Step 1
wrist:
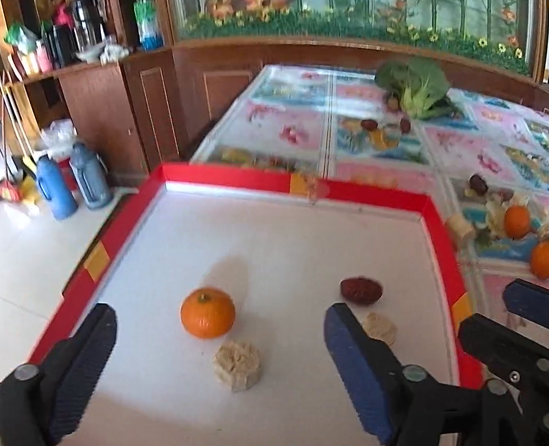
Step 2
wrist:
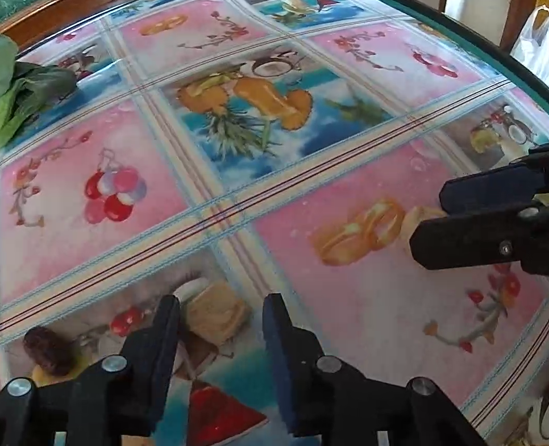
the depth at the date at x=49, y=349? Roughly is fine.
10 centimetres
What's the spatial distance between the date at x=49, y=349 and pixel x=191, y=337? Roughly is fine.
6 centimetres
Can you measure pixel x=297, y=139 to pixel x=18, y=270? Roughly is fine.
18 centimetres
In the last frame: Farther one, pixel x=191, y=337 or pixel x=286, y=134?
pixel x=286, y=134
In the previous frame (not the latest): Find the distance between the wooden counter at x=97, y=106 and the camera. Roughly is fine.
133 centimetres
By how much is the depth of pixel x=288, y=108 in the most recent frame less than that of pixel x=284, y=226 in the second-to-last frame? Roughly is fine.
7 centimetres
